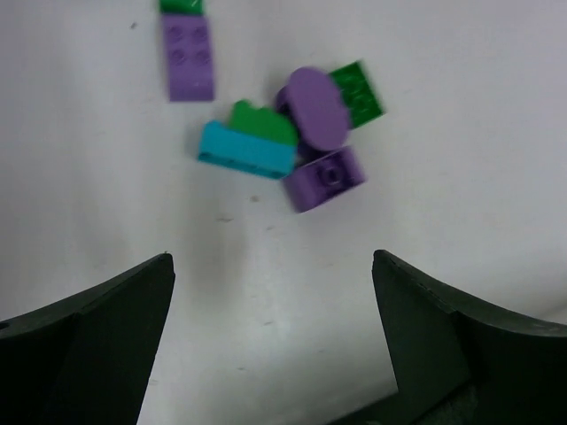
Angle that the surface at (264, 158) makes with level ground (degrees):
3 degrees
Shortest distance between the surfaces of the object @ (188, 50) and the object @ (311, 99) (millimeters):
46 mm
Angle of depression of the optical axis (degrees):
71 degrees
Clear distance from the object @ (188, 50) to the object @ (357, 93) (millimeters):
91 mm
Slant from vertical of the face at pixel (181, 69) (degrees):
87 degrees
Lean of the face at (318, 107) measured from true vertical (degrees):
90 degrees
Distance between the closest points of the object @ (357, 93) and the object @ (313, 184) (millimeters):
15 mm
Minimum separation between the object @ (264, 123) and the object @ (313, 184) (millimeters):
16 mm
